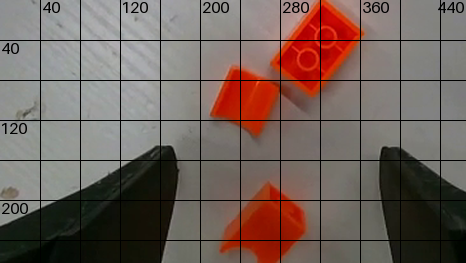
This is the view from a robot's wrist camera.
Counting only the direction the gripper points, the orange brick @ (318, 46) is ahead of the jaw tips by 22 millimetres.
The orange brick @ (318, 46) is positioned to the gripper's right.
